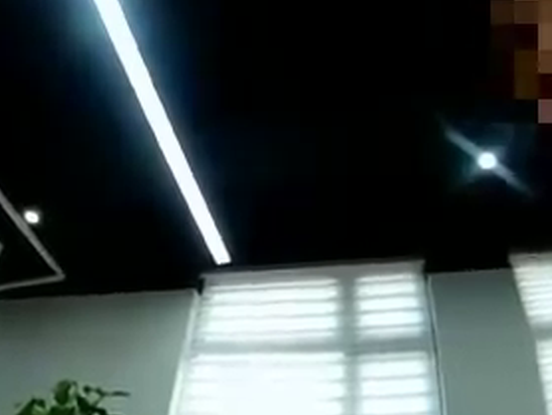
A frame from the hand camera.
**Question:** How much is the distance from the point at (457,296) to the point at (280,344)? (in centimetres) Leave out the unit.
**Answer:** 125.2

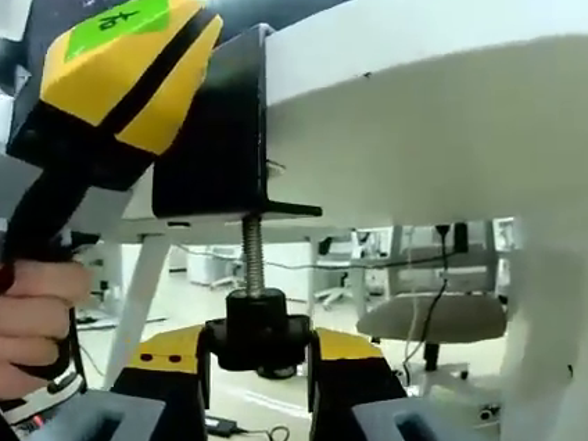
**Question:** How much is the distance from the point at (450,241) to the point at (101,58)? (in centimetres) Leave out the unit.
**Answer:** 63.7

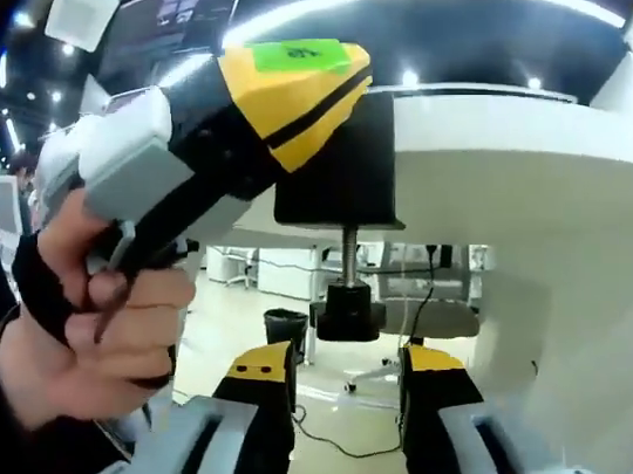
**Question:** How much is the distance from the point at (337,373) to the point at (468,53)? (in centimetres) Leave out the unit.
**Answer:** 323.5

